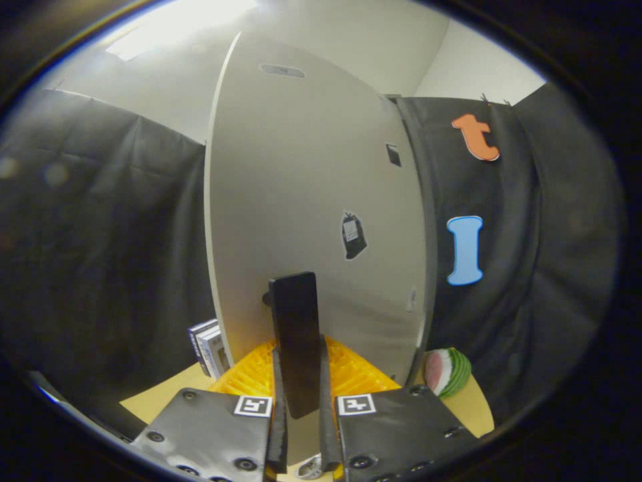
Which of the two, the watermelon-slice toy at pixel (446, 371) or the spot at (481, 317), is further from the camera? The spot at (481, 317).
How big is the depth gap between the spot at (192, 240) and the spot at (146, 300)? 27.9 centimetres.
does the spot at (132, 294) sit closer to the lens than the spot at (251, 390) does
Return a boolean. False
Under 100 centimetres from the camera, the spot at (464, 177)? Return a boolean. True
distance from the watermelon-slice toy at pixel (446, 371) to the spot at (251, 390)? 72.1 centimetres.
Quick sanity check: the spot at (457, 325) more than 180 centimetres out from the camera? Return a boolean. False
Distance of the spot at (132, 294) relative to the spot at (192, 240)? 42.3 centimetres.
